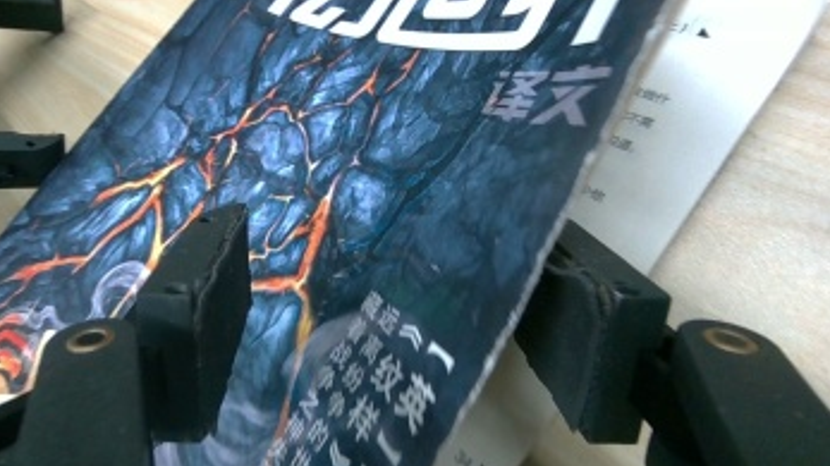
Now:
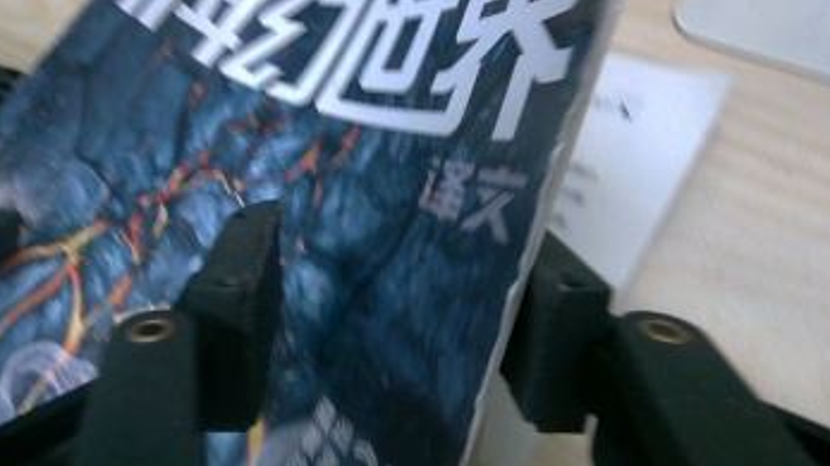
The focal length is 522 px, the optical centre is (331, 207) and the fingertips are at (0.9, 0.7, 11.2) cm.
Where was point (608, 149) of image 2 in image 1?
[684, 73]
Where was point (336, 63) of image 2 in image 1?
out of view
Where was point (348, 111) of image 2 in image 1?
[410, 38]
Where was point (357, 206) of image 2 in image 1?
[415, 120]
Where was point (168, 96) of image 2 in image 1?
[244, 47]
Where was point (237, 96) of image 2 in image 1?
[305, 39]
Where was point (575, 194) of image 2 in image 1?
[644, 116]
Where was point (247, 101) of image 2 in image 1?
[313, 41]
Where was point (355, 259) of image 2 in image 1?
[410, 166]
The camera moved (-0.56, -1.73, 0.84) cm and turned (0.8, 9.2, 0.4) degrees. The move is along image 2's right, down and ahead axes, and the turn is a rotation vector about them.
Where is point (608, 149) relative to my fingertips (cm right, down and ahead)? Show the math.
Match in image 1: (684, 73)
Lens distortion: small
With the camera's turn undone = (684, 73) rotated by (-0.8, -9.2, -0.4) degrees = (571, 90)
Shift in y = 90 - 149 = -59 px
Pixels from centre = 90 - 207 = -117 px
Depth = (focal length × move down - pixels from centre × move ahead) / shift = (522 × (-1.73) - (-117) × 0.84) / (-59) = (-903.06 - (-98.28)) / (-59) = -804.78 / (-59) = 13.6 cm
Right of the camera = (x - centre x) × depth / focal length = (608 - 331) × 13.6 / 522 = 7.2 cm
Down from the camera = (y - centre y) × depth / focal length = (149 - 207) × 13.6 / 522 = -1.5 cm
From the fingertips = (right, down, depth) - fingertips = (7.2, -1.5, 13.6) - (0.9, 0.7, 11.2) = (6.3, -2.2, 2.4) cm
Between the fingers? no
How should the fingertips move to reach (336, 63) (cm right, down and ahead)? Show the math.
Match in image 1: out of view, so can't triangulate
Depth ≈ 15.8 cm
Right of the camera = (x - centre x) × depth / focal length = (336 - 331) × 15.8 / 522 = 0.2 cm
Down from the camera = (y - centre y) × depth / focal length = (63 - 207) × 15.8 / 522 = -4.4 cm
From the fingertips = (right, down, depth) - fingertips = (0.2, -4.4, 15.8) - (0.9, 0.7, 11.2) = (-0.7, -5.1, 4.6) cm
Between the fingers? no
